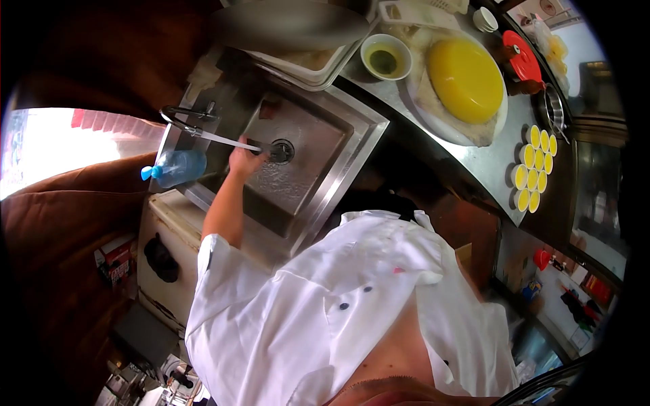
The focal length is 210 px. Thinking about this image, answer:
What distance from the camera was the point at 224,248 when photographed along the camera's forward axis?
357 millimetres

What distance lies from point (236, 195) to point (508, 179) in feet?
3.53

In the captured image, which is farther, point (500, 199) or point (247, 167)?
point (500, 199)

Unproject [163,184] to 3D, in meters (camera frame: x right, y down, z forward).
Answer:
(-0.475, -0.028, 0.510)

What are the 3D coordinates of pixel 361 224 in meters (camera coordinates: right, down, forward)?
(0.093, 0.066, 0.437)

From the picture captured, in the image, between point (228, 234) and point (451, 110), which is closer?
point (228, 234)

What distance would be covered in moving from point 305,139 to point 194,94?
51.3 cm

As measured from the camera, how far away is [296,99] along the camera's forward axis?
0.83 m

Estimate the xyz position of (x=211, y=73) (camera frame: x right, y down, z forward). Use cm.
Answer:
(-32.5, -36.4, 49.4)

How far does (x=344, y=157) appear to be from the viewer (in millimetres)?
652

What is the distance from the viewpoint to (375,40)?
462 millimetres

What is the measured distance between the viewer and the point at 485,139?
0.55 m

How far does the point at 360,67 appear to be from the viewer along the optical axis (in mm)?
571

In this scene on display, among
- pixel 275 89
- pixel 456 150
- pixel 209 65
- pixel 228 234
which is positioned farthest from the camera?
pixel 275 89

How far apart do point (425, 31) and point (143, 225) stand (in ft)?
4.04

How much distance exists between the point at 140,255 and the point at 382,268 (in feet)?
2.98

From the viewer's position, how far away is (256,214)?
97.4cm

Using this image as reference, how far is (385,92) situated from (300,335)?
0.67m

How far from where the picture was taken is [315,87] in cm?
50.5

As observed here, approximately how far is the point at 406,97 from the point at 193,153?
73.9 centimetres

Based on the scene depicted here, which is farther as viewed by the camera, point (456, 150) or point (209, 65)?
point (456, 150)

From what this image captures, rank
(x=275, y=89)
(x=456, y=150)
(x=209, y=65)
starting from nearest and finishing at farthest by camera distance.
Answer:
(x=209, y=65) < (x=456, y=150) < (x=275, y=89)

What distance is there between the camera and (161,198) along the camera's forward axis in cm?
63.2
